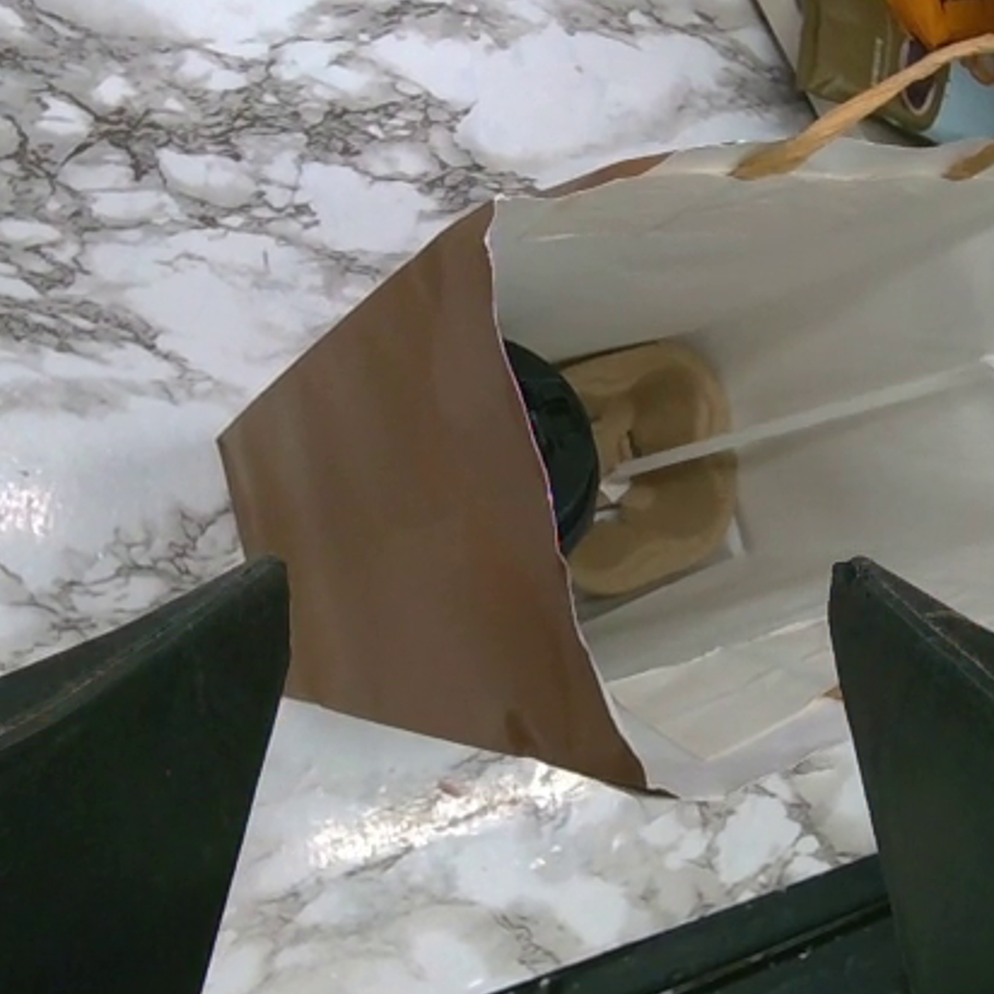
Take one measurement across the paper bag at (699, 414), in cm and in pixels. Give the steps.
Real span ≈ 12.7 cm
Opposite edges: (625, 165), (802, 757)
Apparent span = √((802 - 625)² + (757 - 165)²) = 618 px
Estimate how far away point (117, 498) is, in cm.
36.9
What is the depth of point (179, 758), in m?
0.11
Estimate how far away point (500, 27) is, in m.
0.49
